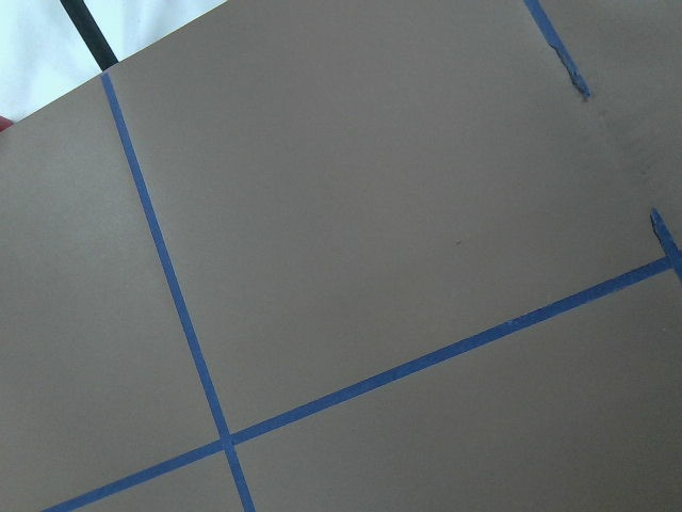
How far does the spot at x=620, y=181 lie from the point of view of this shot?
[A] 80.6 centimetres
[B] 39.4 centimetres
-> B
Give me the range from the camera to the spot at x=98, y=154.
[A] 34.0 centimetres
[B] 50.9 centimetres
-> B
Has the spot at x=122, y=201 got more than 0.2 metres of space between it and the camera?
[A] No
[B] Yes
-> B
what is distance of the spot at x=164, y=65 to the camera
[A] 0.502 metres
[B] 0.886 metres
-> A
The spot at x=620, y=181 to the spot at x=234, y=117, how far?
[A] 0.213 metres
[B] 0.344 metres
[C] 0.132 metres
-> B
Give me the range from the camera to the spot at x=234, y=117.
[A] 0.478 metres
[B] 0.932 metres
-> A
